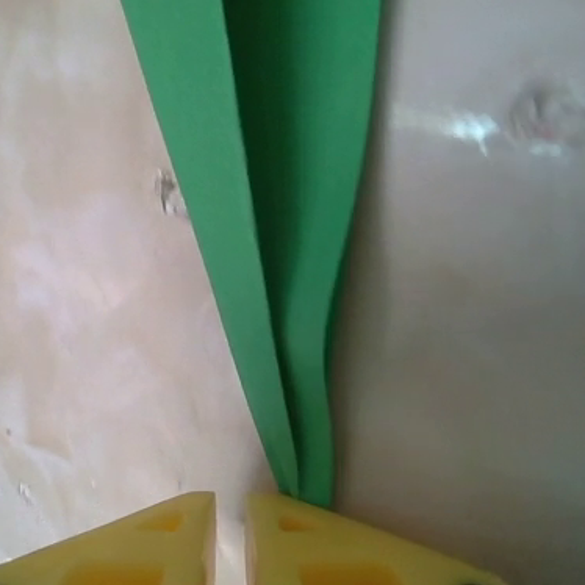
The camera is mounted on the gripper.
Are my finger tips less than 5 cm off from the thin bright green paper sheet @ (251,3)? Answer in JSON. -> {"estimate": false}
